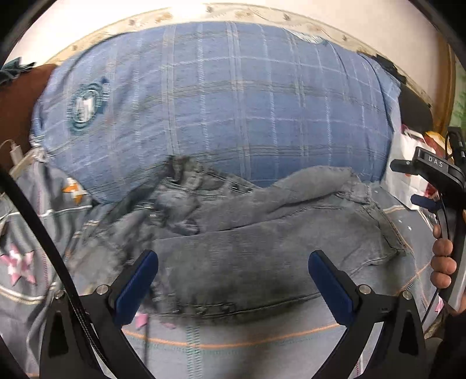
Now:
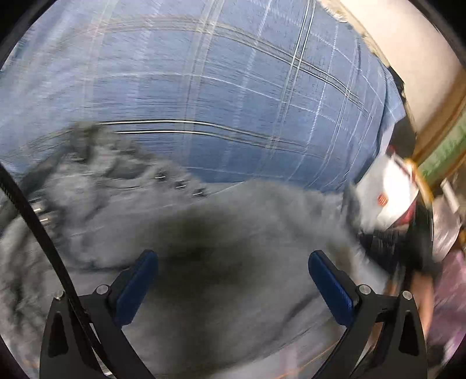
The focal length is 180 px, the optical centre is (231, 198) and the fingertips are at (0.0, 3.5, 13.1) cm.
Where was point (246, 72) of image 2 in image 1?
[271, 108]
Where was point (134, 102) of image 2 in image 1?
[207, 141]
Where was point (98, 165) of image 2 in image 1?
[189, 183]
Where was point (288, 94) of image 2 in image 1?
[303, 113]
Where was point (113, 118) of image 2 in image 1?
[195, 152]
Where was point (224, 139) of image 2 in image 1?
[272, 155]
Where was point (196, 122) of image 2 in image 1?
[250, 147]
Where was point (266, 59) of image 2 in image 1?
[280, 96]
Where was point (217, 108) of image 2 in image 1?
[261, 135]
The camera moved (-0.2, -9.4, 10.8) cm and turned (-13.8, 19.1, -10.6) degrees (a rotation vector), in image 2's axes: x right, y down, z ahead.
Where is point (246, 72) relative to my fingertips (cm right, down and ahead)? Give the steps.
Same point in image 1: (271, 108)
Lens distortion: too large to triangulate
Depth ≈ 20.5 cm
Right of the camera ≈ 2.0 cm
Down from the camera ≈ -17.7 cm
From the fingertips = (right, down, depth) - fingertips = (2.0, -17.7, 20.5) - (0.0, 3.5, 13.1) = (2.0, -21.2, 7.4) cm
Between the fingers? no
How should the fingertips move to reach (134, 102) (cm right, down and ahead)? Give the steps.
Same point in image 1: (207, 141)
Lens distortion: too large to triangulate
Depth ≈ 18.1 cm
Right of the camera ≈ -12.5 cm
Down from the camera ≈ -12.3 cm
From the fingertips = (right, down, depth) - fingertips = (-12.5, -12.3, 18.1) - (0.0, 3.5, 13.1) = (-12.5, -15.8, 5.0) cm
Between the fingers? no
